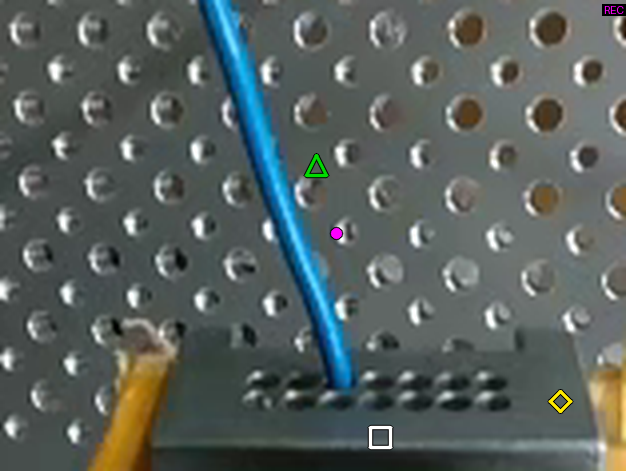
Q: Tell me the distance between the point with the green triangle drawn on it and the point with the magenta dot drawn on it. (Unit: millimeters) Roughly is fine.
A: 18 mm
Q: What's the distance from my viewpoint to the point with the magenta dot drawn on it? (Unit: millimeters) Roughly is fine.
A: 311 mm
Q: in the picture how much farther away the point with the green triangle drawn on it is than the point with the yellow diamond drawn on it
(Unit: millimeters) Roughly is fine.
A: 197 mm
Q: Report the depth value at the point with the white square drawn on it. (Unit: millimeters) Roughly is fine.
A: 110 mm
